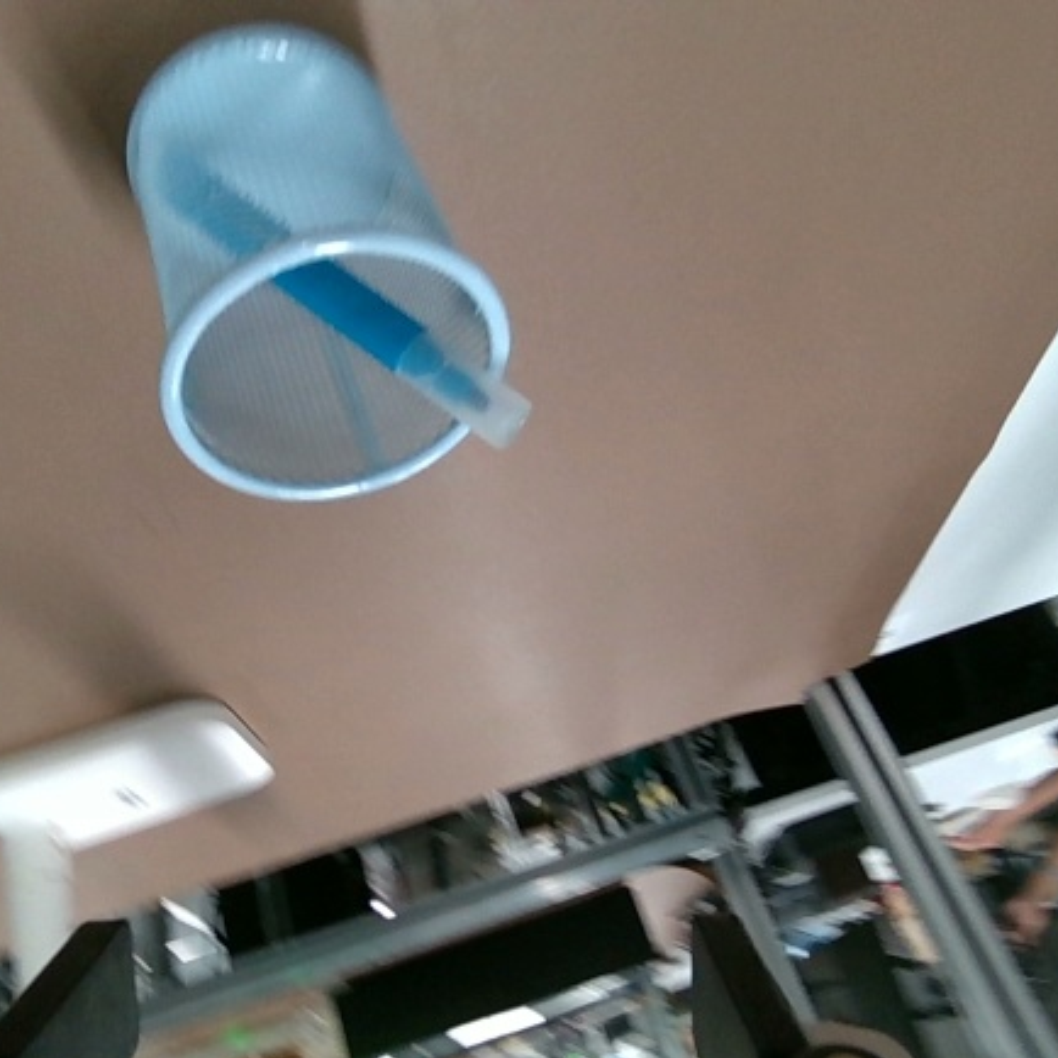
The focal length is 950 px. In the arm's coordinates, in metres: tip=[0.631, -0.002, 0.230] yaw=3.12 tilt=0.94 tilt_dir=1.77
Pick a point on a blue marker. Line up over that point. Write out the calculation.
Blue marker: at (330, 298)
Where the gripper would land: (209, 159)
Gap right in the picture ≈ 0.021 m
Gap up in the picture ≈ -0.001 m
Picture right, in the arm's axes = (cos(yaw), sin(yaw)) = (cos(3.12), sin(3.12)) = (-1.000, 0.022)
Picture up, in the arm's axes = (-sin(yaw), cos(yaw)) = (-0.022, -1.000)
Move = gap right × picture right + gap up × picture up = 0.021 × (-1.000, 0.022) + (-0.001) × (-0.022, -1.000) = (-0.021, 0.001) m
Target = tip + move = (0.631, -0.002) + (-0.021, 0.001) = (0.610, -0.001) m
Distance to move = √((-0.021)² + 0.001²) = 0.021 m
Already lined up (within 0.02 m)? 0.021 ≥ 0.02, so no
